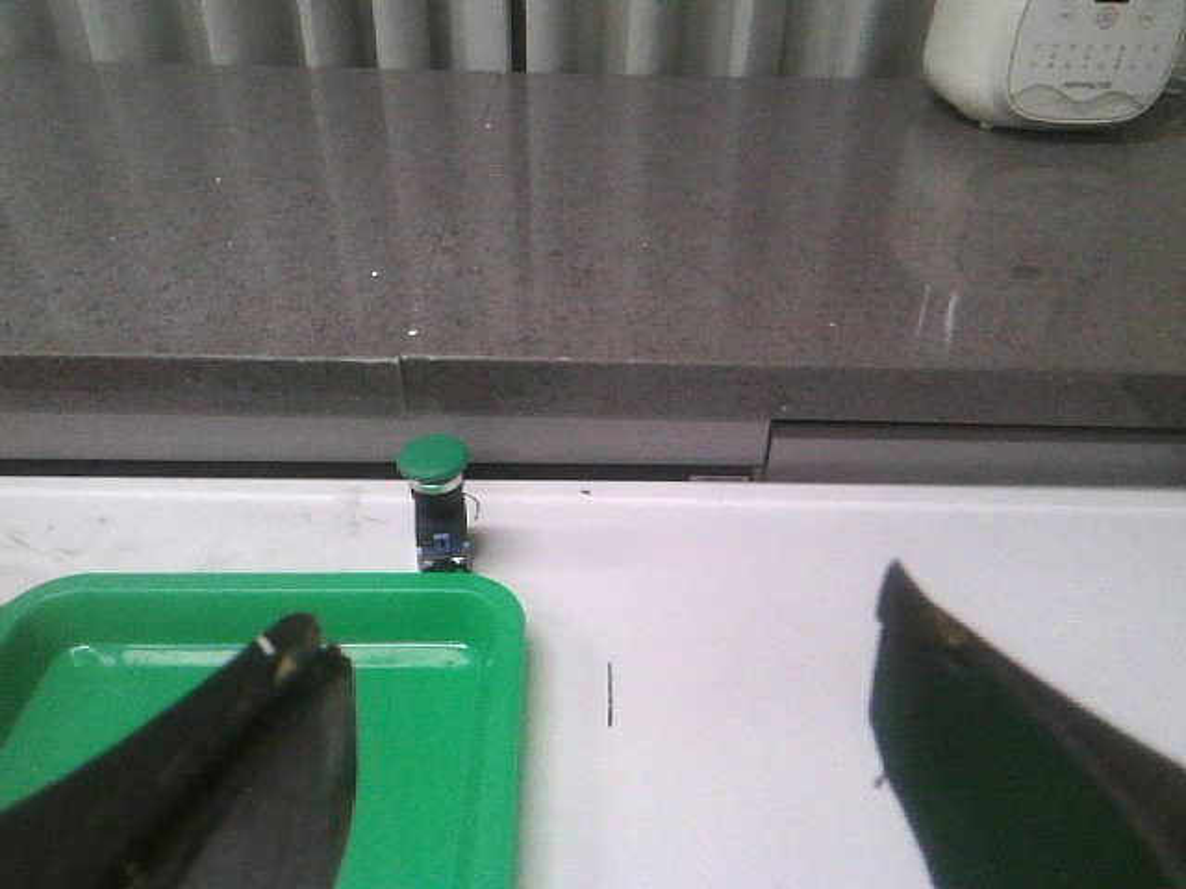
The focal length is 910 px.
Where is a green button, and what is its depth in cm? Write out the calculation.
Location: (434, 458)
Endpoints: (397, 459), (467, 459)
Size in pixels = 467 - 397 = 70 px
Real size ≈ 3.8 cm
Distance = focal length · real size / size in pixels = 910 · 3.8 / 70 = 49.4 cm
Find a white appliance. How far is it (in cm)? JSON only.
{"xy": [1014, 63], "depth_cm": 83.1}
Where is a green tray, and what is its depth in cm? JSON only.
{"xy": [100, 649], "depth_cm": 47.1}
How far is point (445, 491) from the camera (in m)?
0.490
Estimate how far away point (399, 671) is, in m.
0.464
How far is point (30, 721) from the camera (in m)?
0.433
